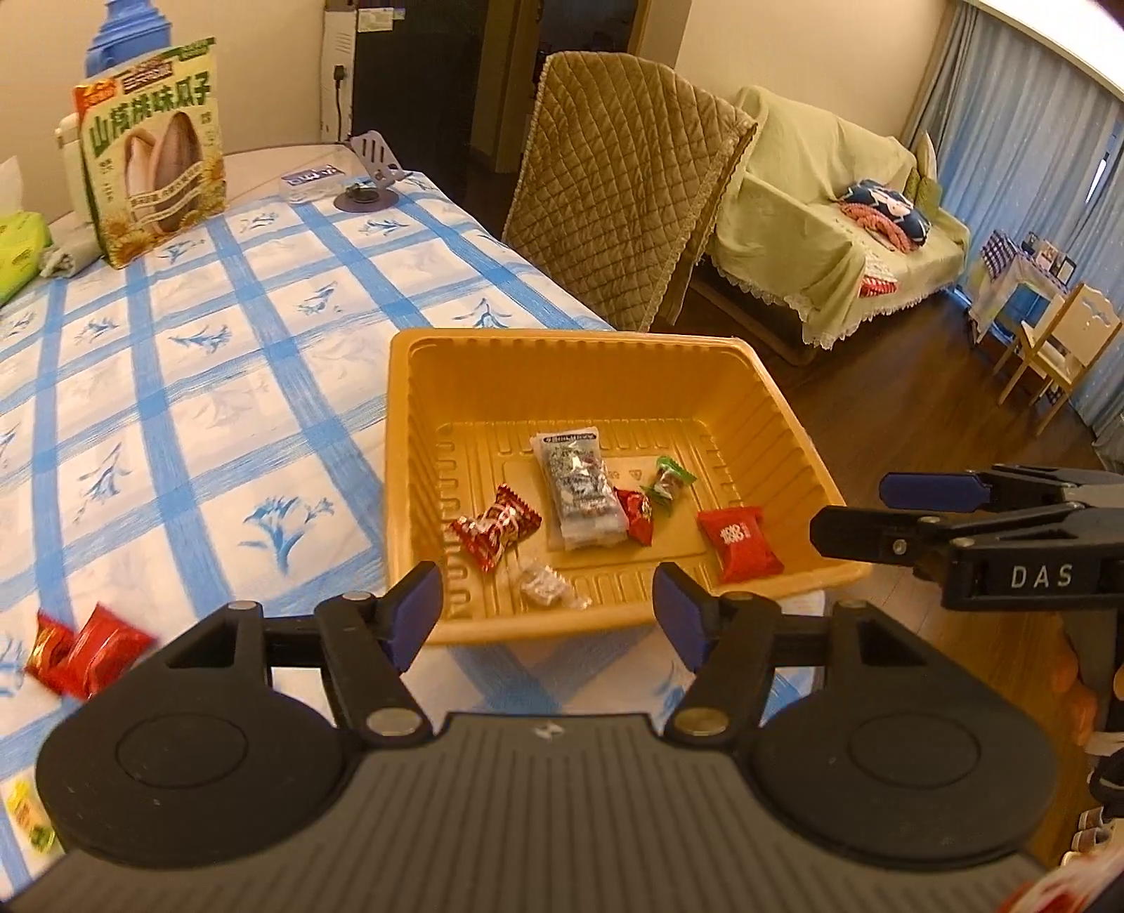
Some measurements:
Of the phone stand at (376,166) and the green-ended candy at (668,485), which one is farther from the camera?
The phone stand.
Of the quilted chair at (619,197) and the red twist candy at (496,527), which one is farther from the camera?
The quilted chair.
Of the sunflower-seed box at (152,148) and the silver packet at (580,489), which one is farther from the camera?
The sunflower-seed box.
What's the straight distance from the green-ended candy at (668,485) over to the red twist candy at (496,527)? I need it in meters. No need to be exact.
0.13 m.
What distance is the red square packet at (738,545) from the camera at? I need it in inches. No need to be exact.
12 in.
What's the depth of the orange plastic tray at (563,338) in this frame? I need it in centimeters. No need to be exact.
36 cm.
